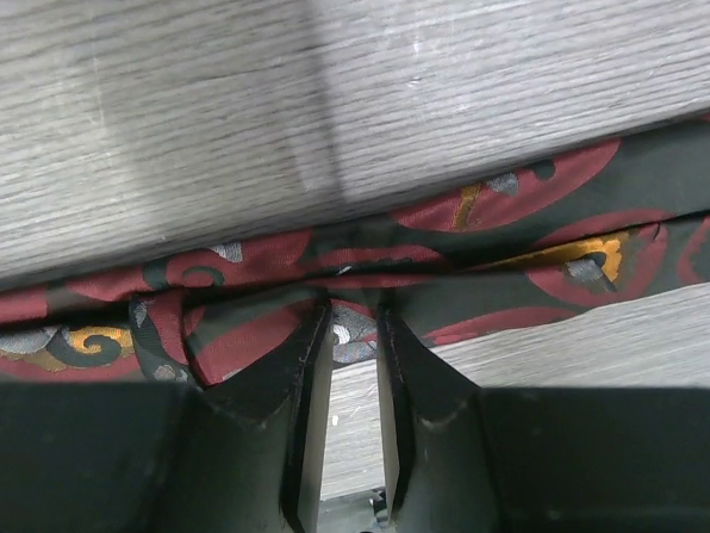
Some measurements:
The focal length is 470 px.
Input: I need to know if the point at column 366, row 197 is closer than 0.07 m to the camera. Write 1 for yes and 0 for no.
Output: 0
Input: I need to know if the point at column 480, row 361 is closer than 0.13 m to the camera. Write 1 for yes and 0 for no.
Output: 0
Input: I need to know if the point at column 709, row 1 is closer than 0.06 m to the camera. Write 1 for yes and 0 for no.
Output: 0
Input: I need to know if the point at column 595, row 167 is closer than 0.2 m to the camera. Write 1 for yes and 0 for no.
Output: 1
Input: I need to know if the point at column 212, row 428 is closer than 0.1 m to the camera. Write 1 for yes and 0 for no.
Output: 1
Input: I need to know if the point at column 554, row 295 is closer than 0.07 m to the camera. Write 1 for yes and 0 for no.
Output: 0
